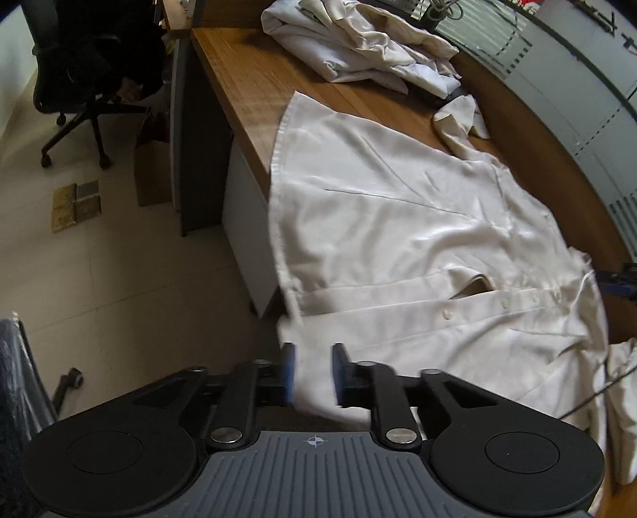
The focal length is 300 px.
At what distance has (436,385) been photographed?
8.3 cm

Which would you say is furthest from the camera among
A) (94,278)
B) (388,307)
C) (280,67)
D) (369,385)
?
(94,278)

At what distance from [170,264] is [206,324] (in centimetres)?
24.5

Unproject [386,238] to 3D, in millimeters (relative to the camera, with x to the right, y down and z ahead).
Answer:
(61, -34, 263)

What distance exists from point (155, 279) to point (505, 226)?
962 millimetres

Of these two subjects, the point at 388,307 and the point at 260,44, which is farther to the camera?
the point at 260,44

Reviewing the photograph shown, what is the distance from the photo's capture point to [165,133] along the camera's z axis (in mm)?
820

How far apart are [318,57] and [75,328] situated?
3.197 ft

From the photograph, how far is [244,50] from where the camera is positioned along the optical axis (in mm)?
368

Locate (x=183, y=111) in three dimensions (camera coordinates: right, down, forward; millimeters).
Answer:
(-329, -405, 602)

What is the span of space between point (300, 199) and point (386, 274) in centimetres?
9.6

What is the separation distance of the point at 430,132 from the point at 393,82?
0.391 ft

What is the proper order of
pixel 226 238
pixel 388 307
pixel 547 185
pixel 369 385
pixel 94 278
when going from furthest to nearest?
pixel 226 238 → pixel 94 278 → pixel 547 185 → pixel 388 307 → pixel 369 385

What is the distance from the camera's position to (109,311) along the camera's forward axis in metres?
0.779

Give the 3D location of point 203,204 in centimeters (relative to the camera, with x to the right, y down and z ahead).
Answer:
(-38.4, -24.4, 93.7)

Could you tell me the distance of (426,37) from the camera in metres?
0.413

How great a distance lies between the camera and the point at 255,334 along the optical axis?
3.026 feet

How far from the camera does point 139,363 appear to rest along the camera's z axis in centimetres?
74.7

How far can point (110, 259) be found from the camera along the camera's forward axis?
0.855 metres

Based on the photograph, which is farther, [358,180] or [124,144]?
[124,144]

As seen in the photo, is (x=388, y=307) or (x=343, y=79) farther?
(x=343, y=79)

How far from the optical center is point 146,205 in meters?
0.997

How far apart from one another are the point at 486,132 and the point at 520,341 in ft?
1.651
